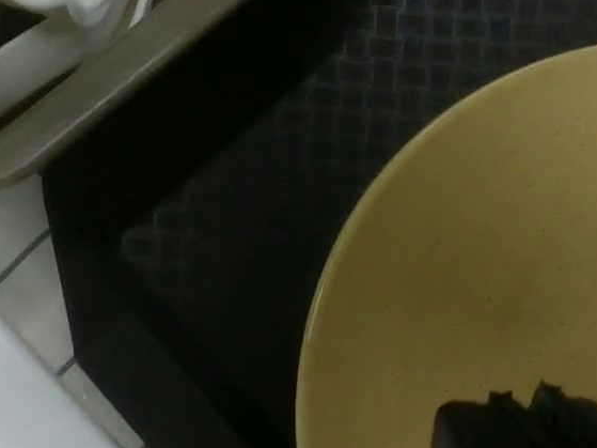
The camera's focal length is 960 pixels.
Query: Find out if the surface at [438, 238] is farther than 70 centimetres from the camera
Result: No
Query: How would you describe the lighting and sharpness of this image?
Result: Dim and somewhat blurry
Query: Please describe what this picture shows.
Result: The picture shows part of a large, round yellow item resting on a dark, textured surface, with a grey-brown edge and white objects at the upper left and pale tiles at the lower left.
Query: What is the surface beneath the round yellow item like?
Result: Black, with a grid-like texture
